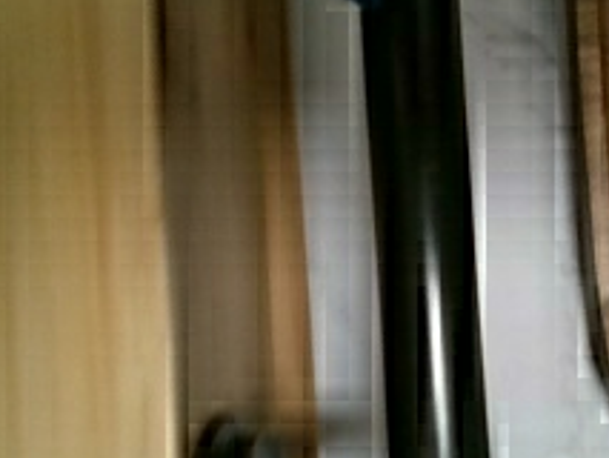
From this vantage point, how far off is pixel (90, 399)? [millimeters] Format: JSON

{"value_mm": 146}

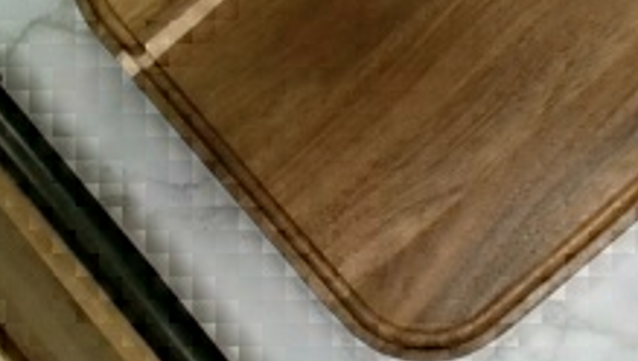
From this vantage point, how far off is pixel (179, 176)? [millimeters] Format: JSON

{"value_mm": 485}

